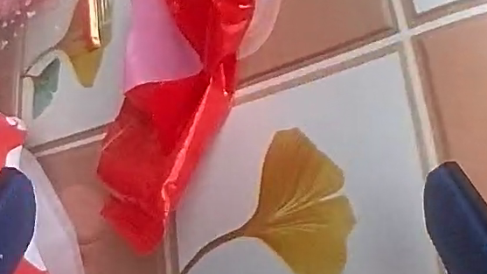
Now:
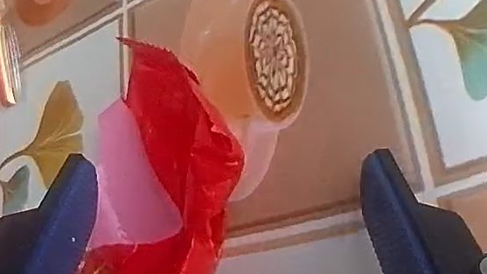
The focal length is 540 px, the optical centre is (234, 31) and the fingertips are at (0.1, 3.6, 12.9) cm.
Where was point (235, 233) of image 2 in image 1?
[244, 84]
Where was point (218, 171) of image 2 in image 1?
[233, 12]
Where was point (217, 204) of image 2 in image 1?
[231, 42]
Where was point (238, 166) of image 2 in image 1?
[248, 18]
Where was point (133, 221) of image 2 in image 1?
[159, 70]
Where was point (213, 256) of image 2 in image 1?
[226, 103]
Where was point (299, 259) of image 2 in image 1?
[299, 97]
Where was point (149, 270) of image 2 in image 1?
[172, 112]
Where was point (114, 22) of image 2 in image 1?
out of view
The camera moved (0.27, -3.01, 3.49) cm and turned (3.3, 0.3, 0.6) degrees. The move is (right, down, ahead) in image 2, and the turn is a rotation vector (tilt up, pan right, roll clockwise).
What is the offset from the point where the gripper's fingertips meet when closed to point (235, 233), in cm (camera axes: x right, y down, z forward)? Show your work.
Same point in image 1: (244, 84)
Lens distortion: too large to triangulate
Depth ≈ 14.9 cm
Right of the camera ≈ 0.0 cm
Down from the camera ≈ 5.8 cm
Offset = (right, down, depth) − fingertips = (0.0, 5.8, 14.9) − (0.1, 3.6, 12.9) = (-0.1, 2.2, 2.0) cm
Would the fingertips close on that exact spot? no
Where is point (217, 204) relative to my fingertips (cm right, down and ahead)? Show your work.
Same point in image 1: (231, 42)
Lens distortion: small
Corrected for the turn = (231, 42) rotated by (-3.3, -0.3, -0.6) degrees = (228, 73)
Shift in y = 73 − 204 = -131 px
Pixels from centre = 73 − 31 = 42 px
Depth = (focal length × move down − pixels from centre × move ahead) / shift = (540 × (-3.01) − 42 × 3.49) / (-131) = (-1625.4 − 146.58) / (-131) = -1771.98 / (-131) = 13.5 cm
Right of the camera = (x − centre x) × depth / focal length = (217 − 234) × 13.5 / 540 = -0.4 cm
Down from the camera = (y − centre y) × depth / focal length = (204 − 31) × 13.5 / 540 = 4.3 cm
Offset = (right, down, depth) − fingertips = (-0.4, 4.3, 13.5) − (0.1, 3.6, 12.9) = (-0.5, 0.7, 0.6) cm
Would the fingertips close on that exact spot? maybe
